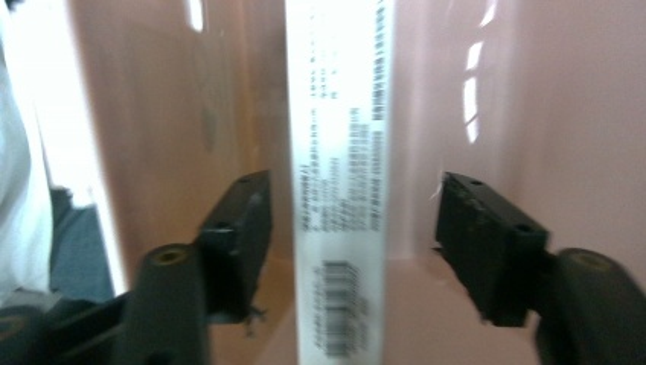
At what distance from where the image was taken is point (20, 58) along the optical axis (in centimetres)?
18.9

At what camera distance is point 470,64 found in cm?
17.8

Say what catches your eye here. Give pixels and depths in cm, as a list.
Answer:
- white carton [340, 189]: 8.2 cm

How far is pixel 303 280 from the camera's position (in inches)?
4.19

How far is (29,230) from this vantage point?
24.1 centimetres

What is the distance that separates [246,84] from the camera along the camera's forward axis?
0.592 feet

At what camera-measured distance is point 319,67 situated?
0.073m

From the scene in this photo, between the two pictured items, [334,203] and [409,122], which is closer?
[334,203]

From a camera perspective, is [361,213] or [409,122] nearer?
[361,213]

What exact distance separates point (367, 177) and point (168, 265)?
47 mm

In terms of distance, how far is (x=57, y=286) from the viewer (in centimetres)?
27.3

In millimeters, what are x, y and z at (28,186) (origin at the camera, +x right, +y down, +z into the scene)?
(-201, 3, 224)

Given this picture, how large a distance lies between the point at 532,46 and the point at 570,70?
0.076ft

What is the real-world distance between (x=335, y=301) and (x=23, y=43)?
22.6 centimetres

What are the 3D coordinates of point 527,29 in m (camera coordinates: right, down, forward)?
(0.106, -0.079, 0.169)

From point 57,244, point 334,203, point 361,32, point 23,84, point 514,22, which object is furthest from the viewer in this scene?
point 57,244

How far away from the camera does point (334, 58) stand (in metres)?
0.072

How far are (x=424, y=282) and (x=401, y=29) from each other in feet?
0.470
